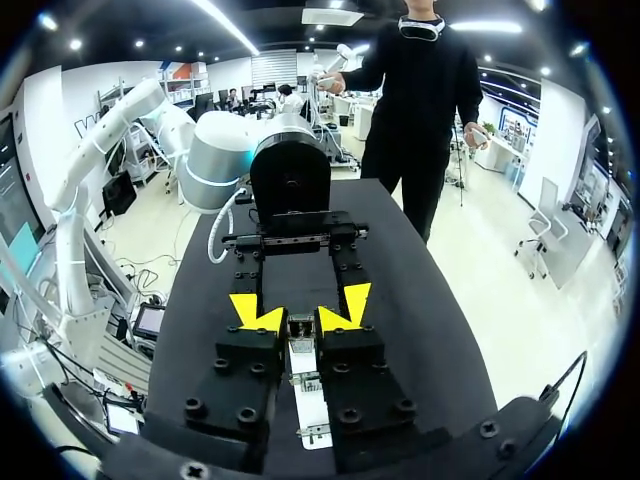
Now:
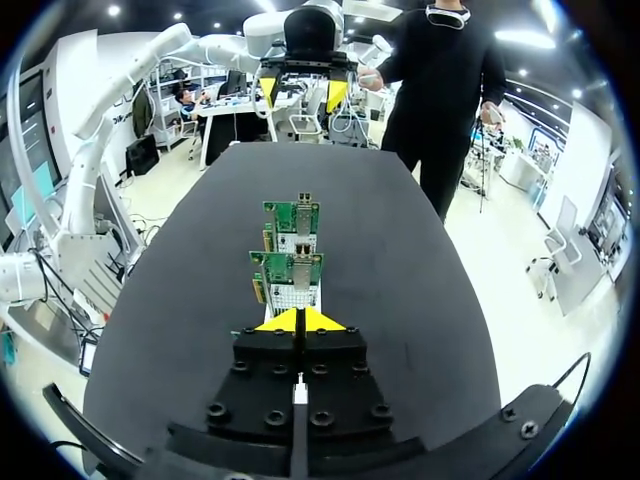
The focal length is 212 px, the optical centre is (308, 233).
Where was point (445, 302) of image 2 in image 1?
[442, 339]
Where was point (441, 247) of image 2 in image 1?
[434, 285]
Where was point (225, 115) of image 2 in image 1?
hidden
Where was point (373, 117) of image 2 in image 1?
[342, 123]
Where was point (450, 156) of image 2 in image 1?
[431, 173]
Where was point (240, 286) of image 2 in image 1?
hidden
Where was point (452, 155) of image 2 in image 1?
[433, 171]
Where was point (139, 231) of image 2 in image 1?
[129, 277]
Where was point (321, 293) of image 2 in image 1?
hidden
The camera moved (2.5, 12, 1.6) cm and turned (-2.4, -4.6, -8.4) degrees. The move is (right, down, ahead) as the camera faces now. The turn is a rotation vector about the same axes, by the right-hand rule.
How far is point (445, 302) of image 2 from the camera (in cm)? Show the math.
Match in image 1: (442, 339)
Lens distortion: too large to triangulate
Depth by eye ≈ 29.1 cm
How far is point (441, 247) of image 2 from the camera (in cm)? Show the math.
Match in image 1: (434, 285)
Lens distortion: too large to triangulate
Depth by eye ≈ 38.5 cm
